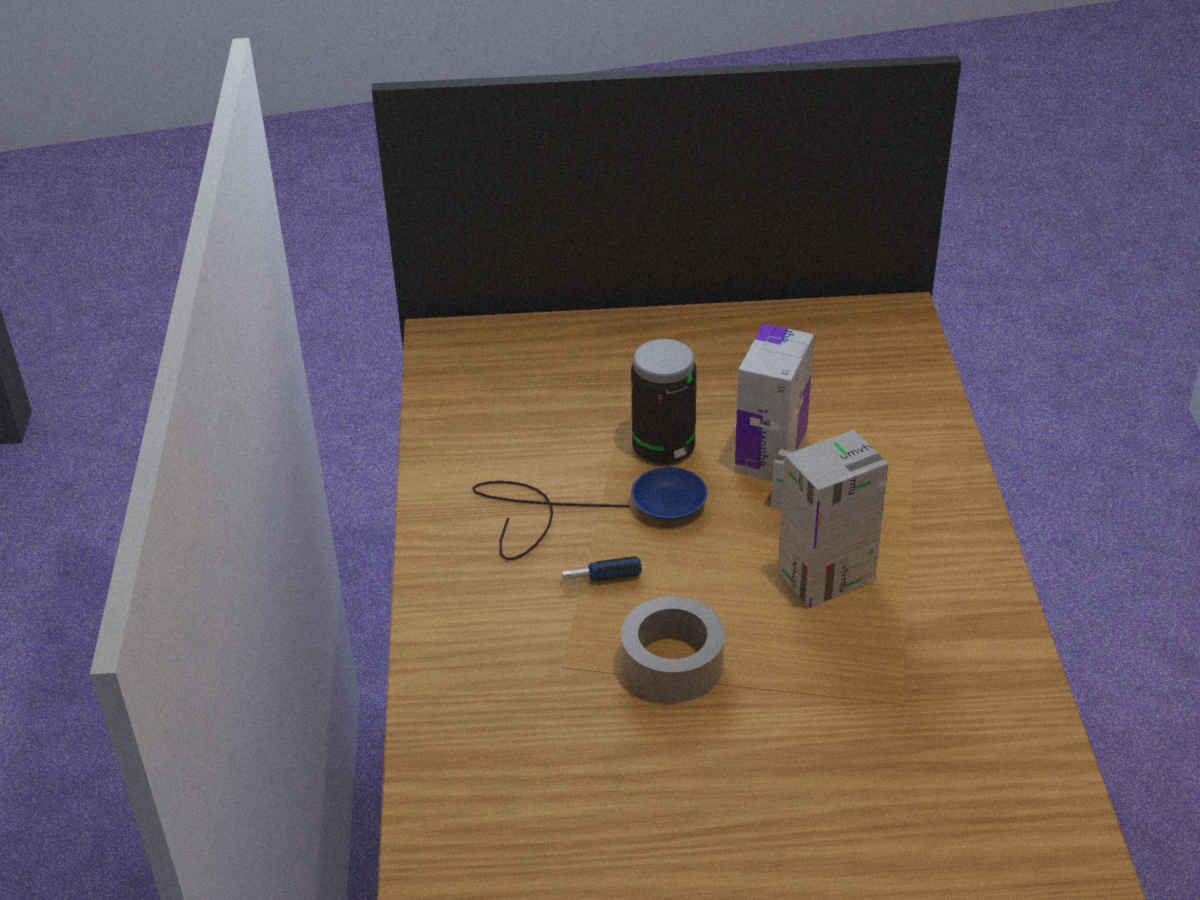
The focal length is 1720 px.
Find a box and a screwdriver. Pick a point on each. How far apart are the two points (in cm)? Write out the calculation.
Box: at (772, 399), depth ≈ 205.8 cm
Screwdriver: at (608, 569), depth ≈ 199.7 cm
Offset in the image plane ≈ 28.0 cm
Depth offset = 205.8 - 199.7 = 6.1 cm
Total distance = √(offset in the image plane² + depth offset²) = √(28.0² + 6.1²) = 28.7 cm
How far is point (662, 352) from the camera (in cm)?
210.8
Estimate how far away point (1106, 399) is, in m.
3.506
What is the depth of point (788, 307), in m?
2.422
